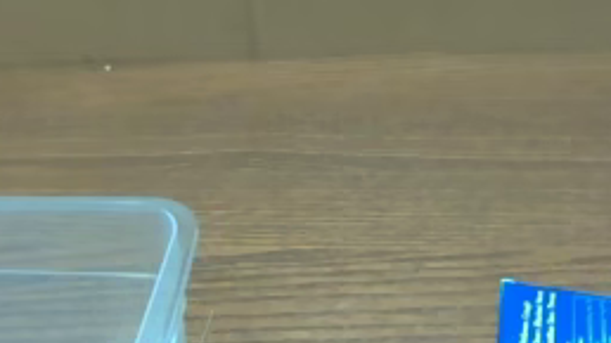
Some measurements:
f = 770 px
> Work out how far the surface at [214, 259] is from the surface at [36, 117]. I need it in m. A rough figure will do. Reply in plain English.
The estimated distance from the surface at [36, 117] to the surface at [214, 259] is 0.24 metres.
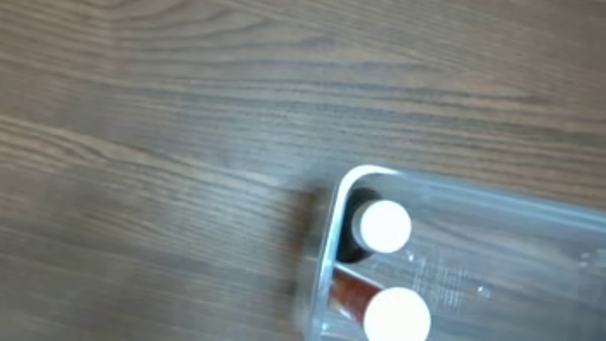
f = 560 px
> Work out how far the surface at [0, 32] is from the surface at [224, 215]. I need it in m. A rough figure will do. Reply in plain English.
The estimated distance from the surface at [224, 215] to the surface at [0, 32] is 0.21 metres.
